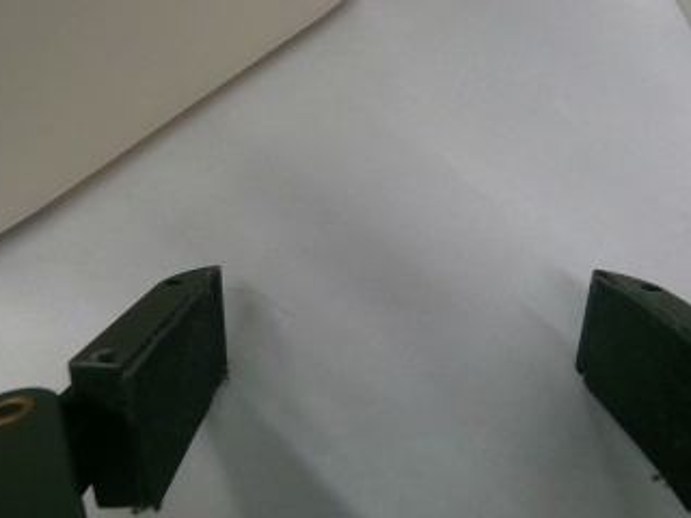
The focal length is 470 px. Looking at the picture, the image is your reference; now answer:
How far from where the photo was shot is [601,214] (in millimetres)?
123

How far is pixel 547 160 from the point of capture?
132 millimetres

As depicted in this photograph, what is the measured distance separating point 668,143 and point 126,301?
0.490 feet

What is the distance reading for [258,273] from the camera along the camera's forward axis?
0.387 ft

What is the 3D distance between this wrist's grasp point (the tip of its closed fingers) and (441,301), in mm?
13

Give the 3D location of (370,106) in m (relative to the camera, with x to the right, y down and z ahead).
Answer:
(0.008, -0.046, 0.143)

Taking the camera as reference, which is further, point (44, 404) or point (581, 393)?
point (581, 393)

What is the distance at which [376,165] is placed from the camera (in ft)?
0.434

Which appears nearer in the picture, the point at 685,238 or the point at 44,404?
the point at 44,404

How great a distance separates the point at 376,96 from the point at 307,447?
10.3 cm

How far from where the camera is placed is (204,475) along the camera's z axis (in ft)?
0.316

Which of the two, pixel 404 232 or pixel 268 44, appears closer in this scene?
pixel 404 232

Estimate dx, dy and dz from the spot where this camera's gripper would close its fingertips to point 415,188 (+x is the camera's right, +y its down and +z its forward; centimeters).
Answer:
(0.8, -2.6, 1.6)

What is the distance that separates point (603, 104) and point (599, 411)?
94 mm

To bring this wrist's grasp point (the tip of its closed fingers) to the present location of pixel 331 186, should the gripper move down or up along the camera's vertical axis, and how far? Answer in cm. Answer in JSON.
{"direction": "up", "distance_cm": 2.6}

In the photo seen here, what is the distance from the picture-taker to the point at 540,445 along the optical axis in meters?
0.097

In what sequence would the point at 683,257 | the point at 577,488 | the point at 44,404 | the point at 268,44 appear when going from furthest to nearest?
1. the point at 268,44
2. the point at 683,257
3. the point at 577,488
4. the point at 44,404

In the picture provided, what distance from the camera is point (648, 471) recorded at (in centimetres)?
8.1

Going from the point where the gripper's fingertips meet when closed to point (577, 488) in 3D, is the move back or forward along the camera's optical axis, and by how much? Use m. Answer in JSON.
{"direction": "back", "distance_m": 0.019}

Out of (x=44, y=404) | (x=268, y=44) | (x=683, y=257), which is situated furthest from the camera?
(x=268, y=44)

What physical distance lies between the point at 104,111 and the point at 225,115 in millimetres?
36

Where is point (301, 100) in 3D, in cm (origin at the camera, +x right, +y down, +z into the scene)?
(-1.4, -4.9, 14.5)

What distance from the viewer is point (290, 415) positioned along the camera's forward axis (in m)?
0.102

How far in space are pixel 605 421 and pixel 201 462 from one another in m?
0.085

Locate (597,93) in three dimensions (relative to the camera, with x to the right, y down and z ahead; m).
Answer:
(0.078, -0.051, 0.143)

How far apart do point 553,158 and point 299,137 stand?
2.89 inches

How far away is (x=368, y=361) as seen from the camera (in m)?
0.107
